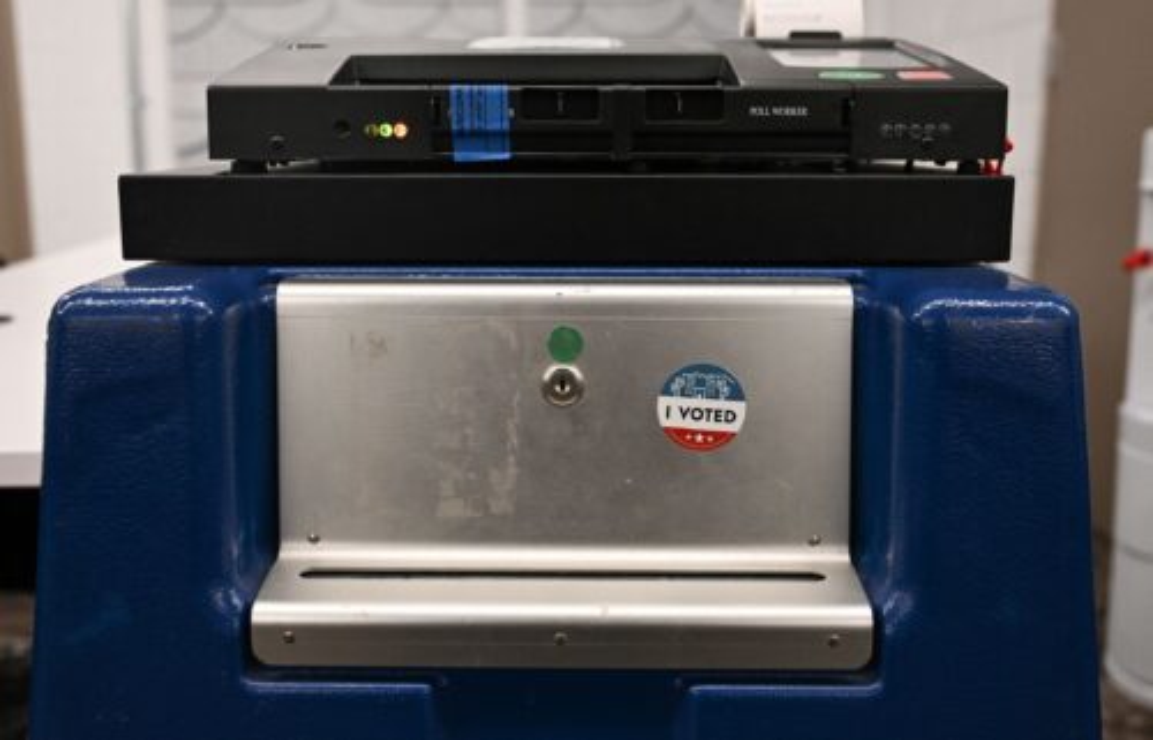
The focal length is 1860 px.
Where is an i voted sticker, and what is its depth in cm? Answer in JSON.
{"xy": [702, 406], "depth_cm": 104.1}
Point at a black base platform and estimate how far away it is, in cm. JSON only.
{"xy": [570, 215], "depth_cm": 105.7}
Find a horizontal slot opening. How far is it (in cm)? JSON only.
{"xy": [536, 577], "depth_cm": 104.7}
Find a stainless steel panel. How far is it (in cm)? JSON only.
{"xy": [563, 623], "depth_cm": 100.5}
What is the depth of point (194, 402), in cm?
100.9
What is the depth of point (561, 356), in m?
1.042
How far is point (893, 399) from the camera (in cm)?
101.9
